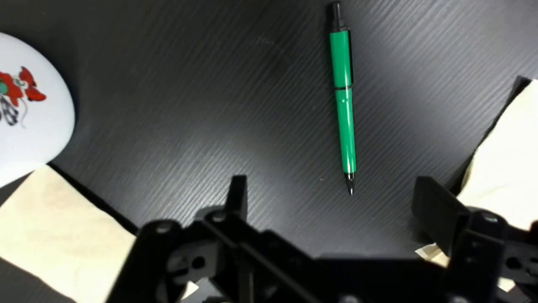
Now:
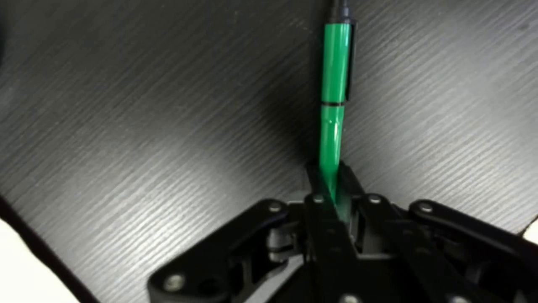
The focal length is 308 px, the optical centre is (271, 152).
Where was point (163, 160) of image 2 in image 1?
[193, 152]
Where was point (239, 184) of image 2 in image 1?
[248, 159]
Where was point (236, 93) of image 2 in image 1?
[231, 97]
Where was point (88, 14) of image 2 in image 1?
[123, 67]
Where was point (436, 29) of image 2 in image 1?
[362, 20]
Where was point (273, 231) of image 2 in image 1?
on the gripper
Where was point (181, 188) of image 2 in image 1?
[210, 169]
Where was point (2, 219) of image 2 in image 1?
[102, 210]
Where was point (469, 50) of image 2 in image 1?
[391, 30]
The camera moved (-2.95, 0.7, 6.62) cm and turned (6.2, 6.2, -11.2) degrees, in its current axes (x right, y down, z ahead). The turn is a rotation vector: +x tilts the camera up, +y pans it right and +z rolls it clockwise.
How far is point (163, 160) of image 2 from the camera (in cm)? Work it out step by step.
Match in image 1: (193, 152)
Lens distortion: small
Corrected for the turn = (193, 152) rotated by (-6.2, -6.2, 11.2) degrees = (155, 167)
Parallax in x = 155 - 163 = -8 px, too small to triangulate
Depth ≈ 16.6 cm
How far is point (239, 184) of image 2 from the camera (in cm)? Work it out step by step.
Match in image 1: (248, 159)
Lens distortion: small
Corrected for the turn = (248, 159) rotated by (-6.2, -6.2, 11.2) degrees = (210, 185)
Parallax in x = 210 - 239 = -29 px
Pixels from centre = 210 - 271 = -61 px
Depth = (focal length * move right - pixels from centre * move ahead) / parallax = (308 * (-2.95) - (-61) * 6.62) / (-29) = (-908.6 - (-403.82)) / (-29) = -504.78 / (-29) = 17.4 cm
